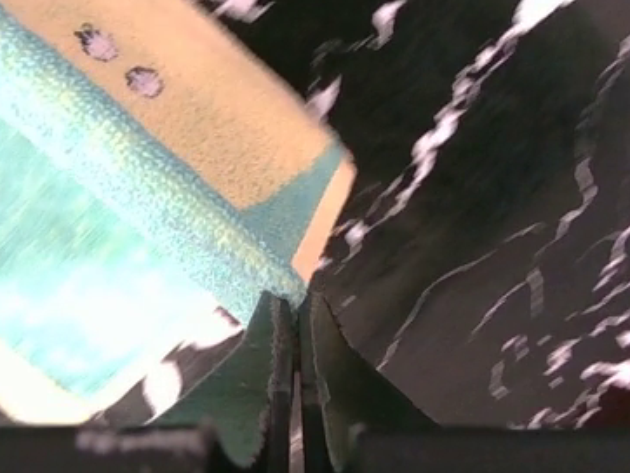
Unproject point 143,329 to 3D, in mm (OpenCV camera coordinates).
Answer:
(-57, 31, 226)

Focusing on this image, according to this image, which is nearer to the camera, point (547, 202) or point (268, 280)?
point (268, 280)

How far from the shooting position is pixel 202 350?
0.781 feet

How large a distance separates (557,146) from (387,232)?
0.211 ft

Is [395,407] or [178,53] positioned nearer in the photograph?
[395,407]

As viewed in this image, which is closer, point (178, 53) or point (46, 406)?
point (178, 53)

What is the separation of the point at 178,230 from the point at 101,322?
3.92 inches

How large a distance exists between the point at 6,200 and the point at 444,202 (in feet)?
0.465

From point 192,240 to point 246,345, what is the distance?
0.036 metres

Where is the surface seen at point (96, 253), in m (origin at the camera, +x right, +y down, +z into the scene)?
(-0.070, 0.005, 0.216)

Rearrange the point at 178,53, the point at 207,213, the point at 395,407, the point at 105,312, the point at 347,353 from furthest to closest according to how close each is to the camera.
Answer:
1. the point at 105,312
2. the point at 178,53
3. the point at 207,213
4. the point at 347,353
5. the point at 395,407

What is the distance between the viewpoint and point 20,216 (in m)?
0.212

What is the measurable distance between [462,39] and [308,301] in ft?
0.403

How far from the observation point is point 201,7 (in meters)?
0.211

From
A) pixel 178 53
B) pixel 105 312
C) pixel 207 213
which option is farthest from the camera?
pixel 105 312

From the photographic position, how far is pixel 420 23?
217mm

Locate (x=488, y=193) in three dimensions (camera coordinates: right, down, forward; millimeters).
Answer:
(59, -15, 232)

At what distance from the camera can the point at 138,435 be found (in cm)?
3.4

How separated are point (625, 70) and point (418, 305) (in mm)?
105

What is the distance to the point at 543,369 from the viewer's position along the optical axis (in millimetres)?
249

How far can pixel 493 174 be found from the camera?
0.757 ft

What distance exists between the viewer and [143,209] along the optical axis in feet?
0.457

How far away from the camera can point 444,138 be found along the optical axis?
22.6 cm
